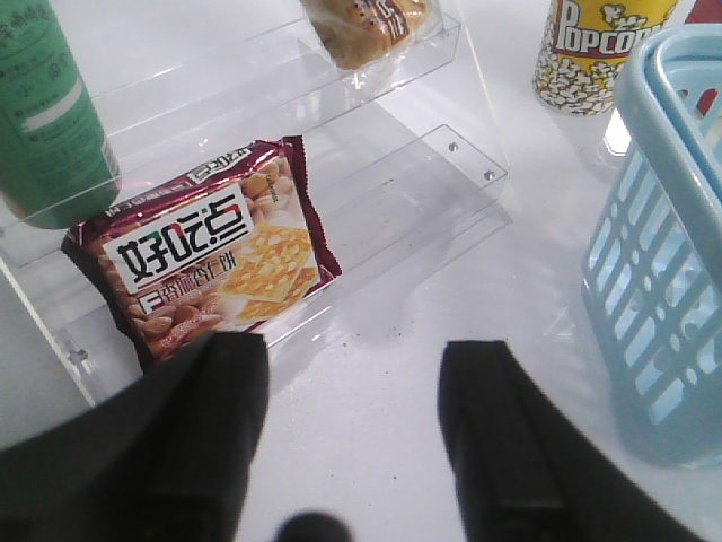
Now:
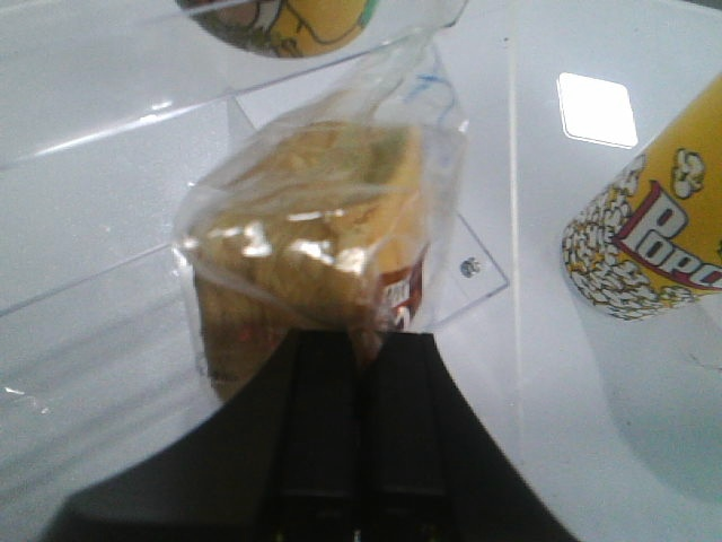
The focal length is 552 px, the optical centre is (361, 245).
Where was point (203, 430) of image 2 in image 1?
on the gripper
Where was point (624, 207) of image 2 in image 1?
[551, 25]
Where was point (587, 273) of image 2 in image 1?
[547, 86]
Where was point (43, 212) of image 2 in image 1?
[204, 106]
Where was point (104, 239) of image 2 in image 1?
[240, 113]
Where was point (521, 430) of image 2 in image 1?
[516, 176]
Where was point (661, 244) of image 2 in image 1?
[574, 33]
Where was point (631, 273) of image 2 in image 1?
[568, 67]
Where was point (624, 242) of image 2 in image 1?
[557, 46]
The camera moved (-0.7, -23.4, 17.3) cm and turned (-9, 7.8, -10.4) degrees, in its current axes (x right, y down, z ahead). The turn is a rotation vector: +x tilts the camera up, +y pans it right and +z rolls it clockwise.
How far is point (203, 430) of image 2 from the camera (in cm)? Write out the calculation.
Match in image 1: it moves with the camera, so can't triangulate
Estimated depth ≈ 7.9 cm
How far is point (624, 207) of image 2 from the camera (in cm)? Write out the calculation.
Match in image 1: (551, 25)
Lens distortion: small
Without the rotation = (551, 25) rotated by (9, -7.8, 10.4) degrees = (526, -37)
Shift in y = -37 − 207 = -244 px
Pixels from centre = -37 − 245 = -282 px
Depth = (focal length × move down − pixels from centre × move ahead) / shift = (552 × (-23.4) − (-282) × 17.3) / (-244) = (-12916.8 − (-4878.6)) / (-244) = -8038.2 / (-244) = 32.9 cm
